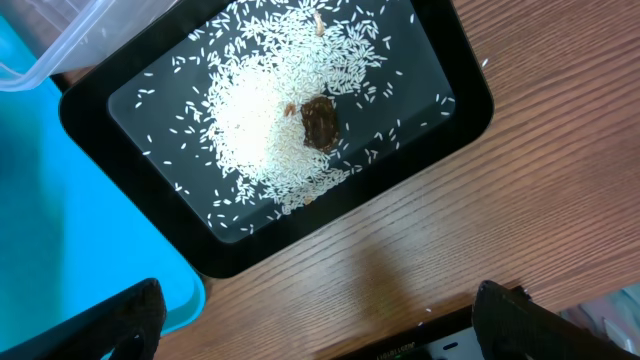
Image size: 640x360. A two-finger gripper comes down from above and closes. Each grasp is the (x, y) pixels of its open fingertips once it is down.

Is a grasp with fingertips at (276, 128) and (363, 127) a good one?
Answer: Yes

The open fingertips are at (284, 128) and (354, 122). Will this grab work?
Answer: Yes

